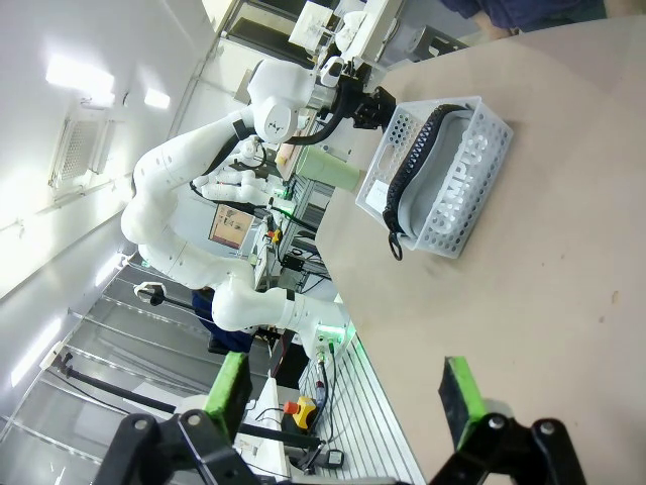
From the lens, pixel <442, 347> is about 428 mm away.
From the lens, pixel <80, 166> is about 2490 mm away.
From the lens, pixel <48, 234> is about 2275 mm away.
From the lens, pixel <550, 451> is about 75 mm away.
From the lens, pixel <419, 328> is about 488 mm away.
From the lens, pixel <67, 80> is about 1847 mm away.
